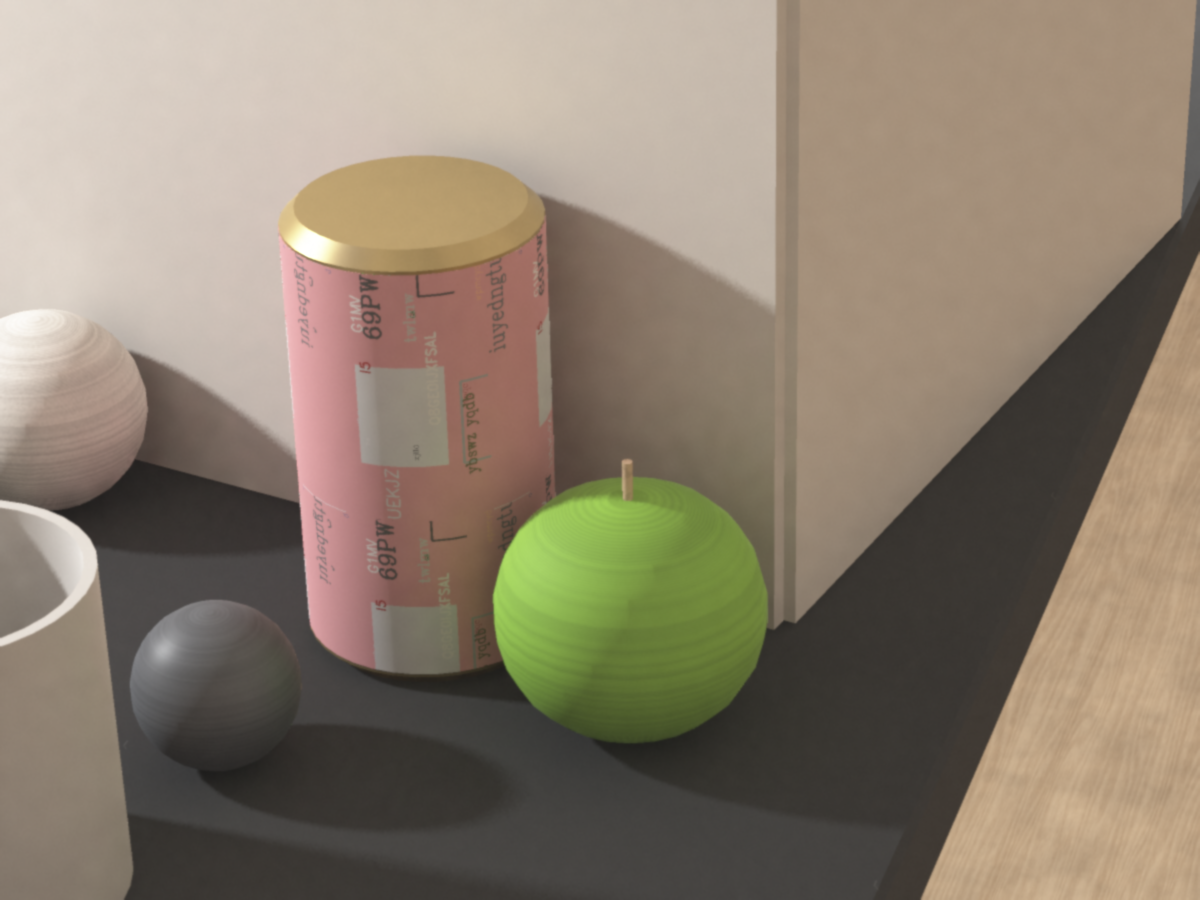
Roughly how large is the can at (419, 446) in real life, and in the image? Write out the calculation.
Actual size ≈ 13.4 cm
Opposite edges: (409, 156), (428, 681)
Apparent size = sqrt((428 - 409)^2 + (681 - 156)^2) = 525 px
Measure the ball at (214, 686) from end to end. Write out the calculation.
Actual size ≈ 4.1 cm
Opposite edges: (155, 746), (276, 624)
Apparent size = sqrt((276 - 155)^2 + (746 - 624)^2) = 172 px
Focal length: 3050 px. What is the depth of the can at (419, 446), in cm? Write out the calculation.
Distance = focal length * actual size / apparent size = 3050 * 13.4 / 525 = 77.8 cm
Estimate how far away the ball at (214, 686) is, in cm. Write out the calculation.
Distance = focal length * actual size / apparent size = 3050 * 4.1 / 172 = 72.7 cm
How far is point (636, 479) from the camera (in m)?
0.752
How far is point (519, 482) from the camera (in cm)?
76.6
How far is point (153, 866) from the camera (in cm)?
71.7
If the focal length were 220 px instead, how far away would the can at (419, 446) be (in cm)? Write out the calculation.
Distance = focal length * actual size / apparent size = 220 * 13.4 / 525 = 5.6 cm
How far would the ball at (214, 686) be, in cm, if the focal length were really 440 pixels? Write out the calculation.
Distance = focal length * actual size / apparent size = 440 * 4.1 / 172 = 10.5 cm
